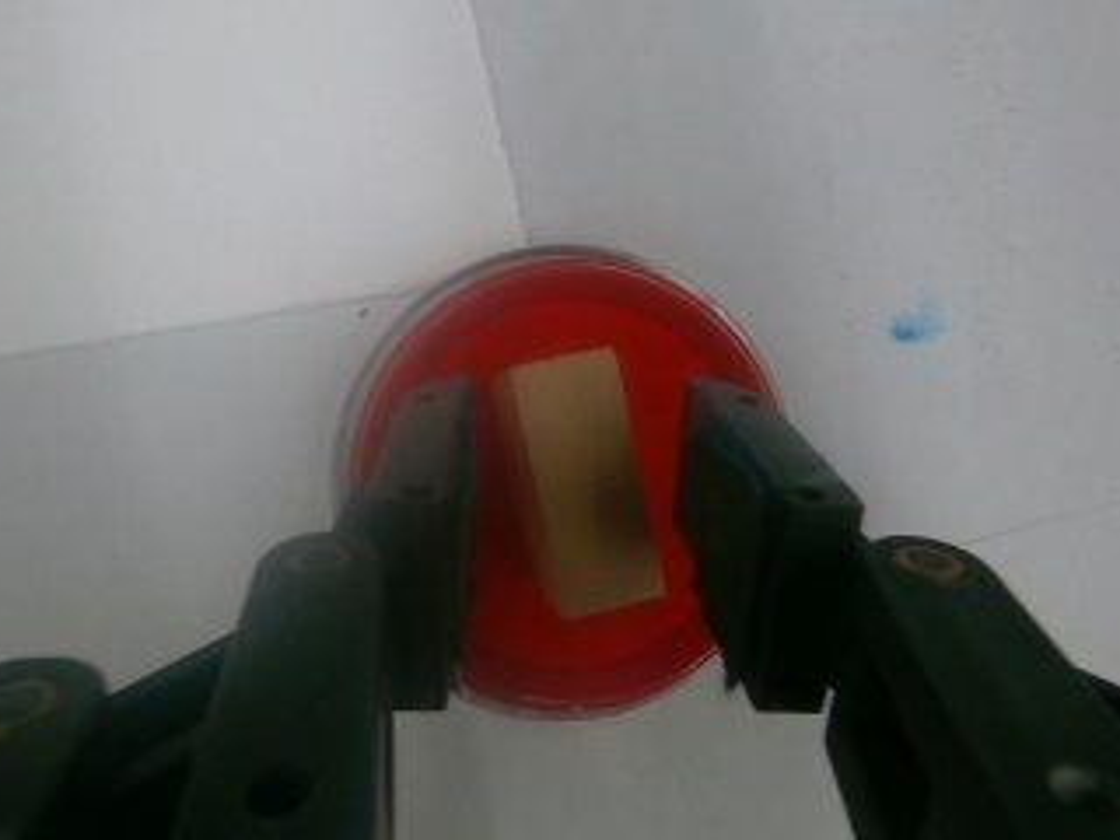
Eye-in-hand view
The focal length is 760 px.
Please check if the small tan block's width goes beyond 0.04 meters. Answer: No.
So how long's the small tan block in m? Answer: Around 0.033 meters.
